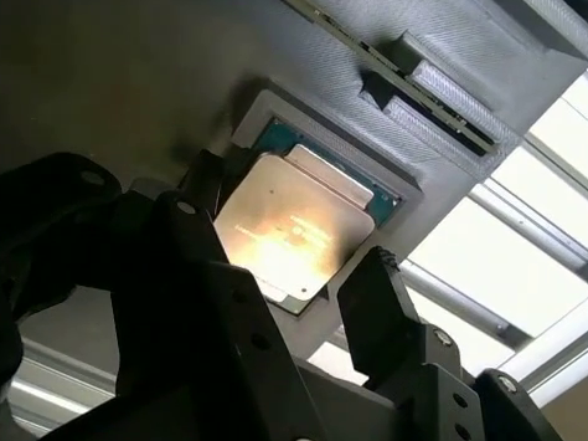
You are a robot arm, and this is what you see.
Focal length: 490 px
How big is the depth gap between the spot at pixel (x=491, y=193) and the spot at pixel (x=344, y=117)? A rough figure will do. Reply in plain English. Close to 24 mm.
depth from camera for the spot at pixel (x=305, y=404)
A rough figure will do. Reply in plain English. Roughly 71 mm from the viewpoint.
If I'm looking through this camera, how far away is the spot at pixel (x=395, y=285)? A rough figure will do. Reply in plain English. Depth: 136 mm.
Work out how much farther the spot at pixel (x=552, y=213) lies from the camera than the spot at pixel (x=494, y=167) does. A rough figure will do. Reply in plain English. Roughly 44 mm farther from the camera.
